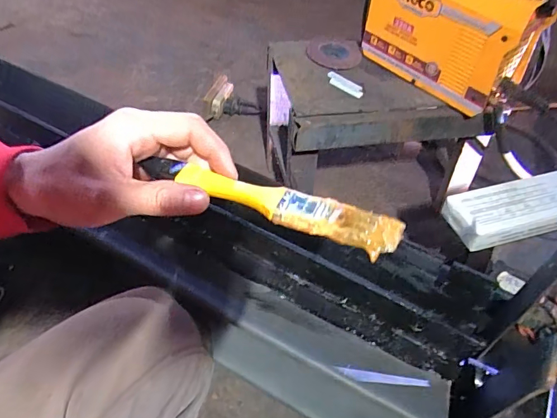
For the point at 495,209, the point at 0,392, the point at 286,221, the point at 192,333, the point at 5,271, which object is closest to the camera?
the point at 286,221

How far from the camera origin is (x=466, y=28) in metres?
0.588

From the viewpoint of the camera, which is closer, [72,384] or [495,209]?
[72,384]

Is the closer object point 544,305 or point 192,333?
point 192,333

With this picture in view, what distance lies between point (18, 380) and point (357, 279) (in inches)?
11.55

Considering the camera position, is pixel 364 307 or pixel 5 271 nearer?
pixel 364 307

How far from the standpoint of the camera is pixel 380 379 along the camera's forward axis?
38.4cm

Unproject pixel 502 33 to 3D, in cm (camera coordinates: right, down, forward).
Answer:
(30.5, -23.8, 55.7)

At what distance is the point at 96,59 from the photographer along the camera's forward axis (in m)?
1.422

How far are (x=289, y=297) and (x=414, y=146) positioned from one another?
66.0cm

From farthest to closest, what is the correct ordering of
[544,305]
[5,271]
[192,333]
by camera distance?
[5,271], [544,305], [192,333]

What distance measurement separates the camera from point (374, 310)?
1.385ft

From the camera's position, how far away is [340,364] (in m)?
0.386

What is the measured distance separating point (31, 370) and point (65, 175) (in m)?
0.193

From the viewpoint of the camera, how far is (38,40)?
1278 millimetres

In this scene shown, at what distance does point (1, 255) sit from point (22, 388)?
53.0cm

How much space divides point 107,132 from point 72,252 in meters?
0.606

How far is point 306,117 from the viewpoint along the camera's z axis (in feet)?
2.080

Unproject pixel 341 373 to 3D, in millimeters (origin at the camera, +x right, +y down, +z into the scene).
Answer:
(57, 148, 377)

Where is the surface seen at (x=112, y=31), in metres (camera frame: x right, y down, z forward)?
(-0.552, -0.592, 1.417)

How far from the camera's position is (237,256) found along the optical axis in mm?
485

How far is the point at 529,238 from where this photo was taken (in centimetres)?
59.1

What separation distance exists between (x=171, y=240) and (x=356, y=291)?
22.8cm
